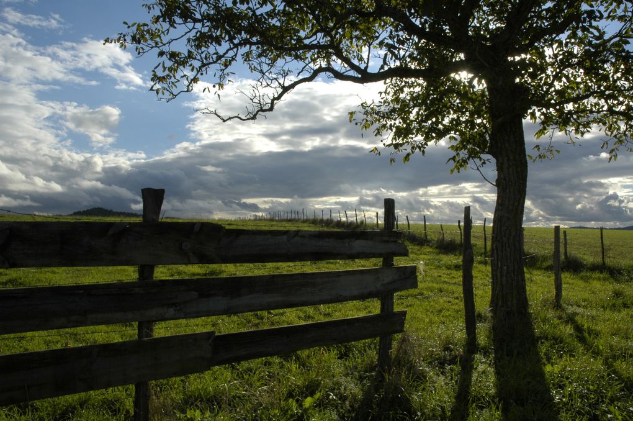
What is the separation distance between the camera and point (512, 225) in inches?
317

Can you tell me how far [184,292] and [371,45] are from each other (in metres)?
7.94

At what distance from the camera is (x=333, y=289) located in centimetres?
480

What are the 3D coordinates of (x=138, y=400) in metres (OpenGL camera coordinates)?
(-1.70, -1.81, -3.87)

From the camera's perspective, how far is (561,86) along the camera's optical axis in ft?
32.2

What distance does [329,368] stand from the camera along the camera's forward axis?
558 cm

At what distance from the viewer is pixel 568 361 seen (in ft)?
20.7

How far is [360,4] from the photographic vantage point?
875 cm

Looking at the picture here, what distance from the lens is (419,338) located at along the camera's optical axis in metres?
6.64

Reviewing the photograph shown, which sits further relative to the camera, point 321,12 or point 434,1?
point 321,12

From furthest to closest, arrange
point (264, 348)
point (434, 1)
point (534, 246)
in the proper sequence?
point (534, 246), point (434, 1), point (264, 348)

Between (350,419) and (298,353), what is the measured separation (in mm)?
1838

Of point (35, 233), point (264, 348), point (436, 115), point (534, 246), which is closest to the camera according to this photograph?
point (35, 233)

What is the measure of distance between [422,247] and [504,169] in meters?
18.2

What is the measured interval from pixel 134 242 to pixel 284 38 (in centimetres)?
691

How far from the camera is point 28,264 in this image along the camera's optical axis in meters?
3.25

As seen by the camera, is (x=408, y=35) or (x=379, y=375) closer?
(x=379, y=375)

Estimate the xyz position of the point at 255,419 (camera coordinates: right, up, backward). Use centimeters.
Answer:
(-65, -224, -436)

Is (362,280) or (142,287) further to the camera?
(362,280)

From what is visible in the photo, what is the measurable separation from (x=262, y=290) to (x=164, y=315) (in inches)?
38.3

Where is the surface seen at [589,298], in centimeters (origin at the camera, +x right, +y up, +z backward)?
(827, -266, -1232)

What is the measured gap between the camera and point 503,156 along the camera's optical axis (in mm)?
8211

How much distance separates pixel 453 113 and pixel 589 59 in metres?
2.86
